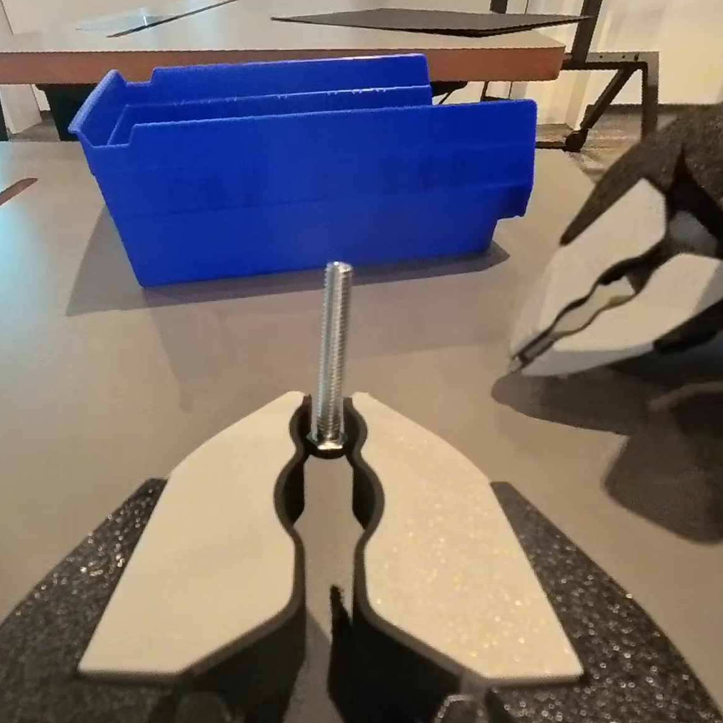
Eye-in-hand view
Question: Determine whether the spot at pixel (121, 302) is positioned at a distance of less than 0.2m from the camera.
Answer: no

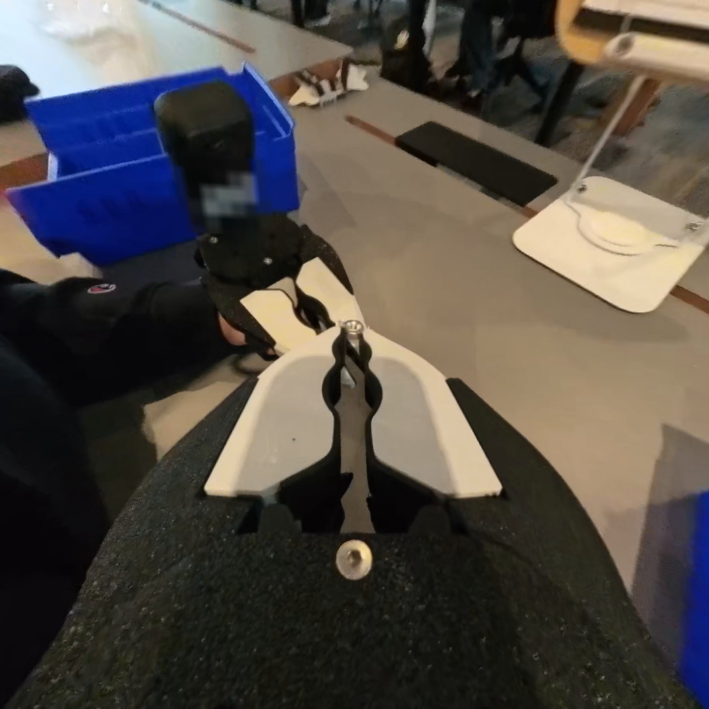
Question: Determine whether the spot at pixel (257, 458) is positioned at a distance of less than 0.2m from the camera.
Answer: yes

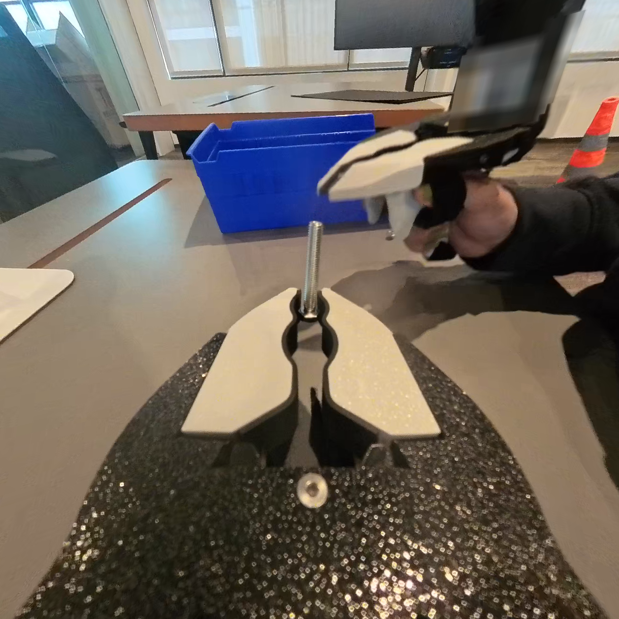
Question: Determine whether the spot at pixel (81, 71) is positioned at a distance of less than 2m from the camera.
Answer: no

